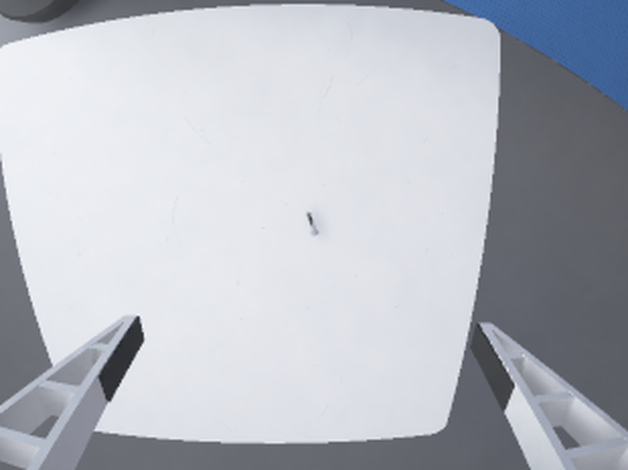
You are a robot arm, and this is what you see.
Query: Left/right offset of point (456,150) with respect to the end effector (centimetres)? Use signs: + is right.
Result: 9.8
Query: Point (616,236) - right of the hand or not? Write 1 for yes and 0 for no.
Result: 1
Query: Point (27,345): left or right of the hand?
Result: left
